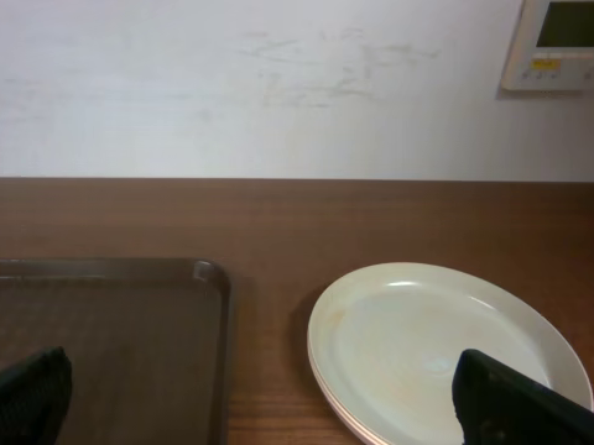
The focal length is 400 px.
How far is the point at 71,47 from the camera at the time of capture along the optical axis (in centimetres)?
51.3

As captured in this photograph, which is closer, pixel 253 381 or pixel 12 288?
pixel 253 381

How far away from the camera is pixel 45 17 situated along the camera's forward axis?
1.617 ft

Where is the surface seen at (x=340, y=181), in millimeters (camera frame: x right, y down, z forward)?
(67, -65, 635)

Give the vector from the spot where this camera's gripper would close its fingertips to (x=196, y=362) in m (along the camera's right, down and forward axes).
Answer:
(-0.069, 0.074, 0.208)

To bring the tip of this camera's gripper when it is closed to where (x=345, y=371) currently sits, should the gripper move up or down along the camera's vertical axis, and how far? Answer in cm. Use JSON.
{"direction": "down", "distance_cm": 7.7}

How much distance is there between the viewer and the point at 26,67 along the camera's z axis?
20.39 inches

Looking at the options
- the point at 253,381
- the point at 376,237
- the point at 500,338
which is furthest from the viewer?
the point at 376,237

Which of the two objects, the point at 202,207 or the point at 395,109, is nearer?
the point at 202,207

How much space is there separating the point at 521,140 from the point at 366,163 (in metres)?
0.234

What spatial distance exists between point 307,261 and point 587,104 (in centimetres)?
49.7

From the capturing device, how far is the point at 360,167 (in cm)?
63.6

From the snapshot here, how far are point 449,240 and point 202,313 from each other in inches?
12.05

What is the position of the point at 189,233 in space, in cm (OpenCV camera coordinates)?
(-12.9, 1.3, 47.5)

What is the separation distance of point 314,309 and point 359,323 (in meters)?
0.043

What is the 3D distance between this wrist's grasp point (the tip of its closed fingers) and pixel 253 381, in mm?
217

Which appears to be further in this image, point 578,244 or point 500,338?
point 578,244

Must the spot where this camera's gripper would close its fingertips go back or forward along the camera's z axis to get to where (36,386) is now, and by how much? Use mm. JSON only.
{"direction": "back", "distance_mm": 17}

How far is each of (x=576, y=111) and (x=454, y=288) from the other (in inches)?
16.62

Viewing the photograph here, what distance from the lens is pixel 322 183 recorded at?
2.056 ft

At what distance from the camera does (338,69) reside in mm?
562

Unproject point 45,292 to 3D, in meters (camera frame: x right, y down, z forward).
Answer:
(-0.240, 0.067, 0.360)

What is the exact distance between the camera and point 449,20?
54.5cm

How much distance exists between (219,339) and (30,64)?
0.477 meters

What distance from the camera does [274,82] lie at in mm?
562

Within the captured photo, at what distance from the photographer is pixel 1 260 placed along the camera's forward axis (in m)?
0.381

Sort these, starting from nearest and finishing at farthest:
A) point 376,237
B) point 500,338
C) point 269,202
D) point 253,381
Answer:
point 253,381, point 500,338, point 376,237, point 269,202
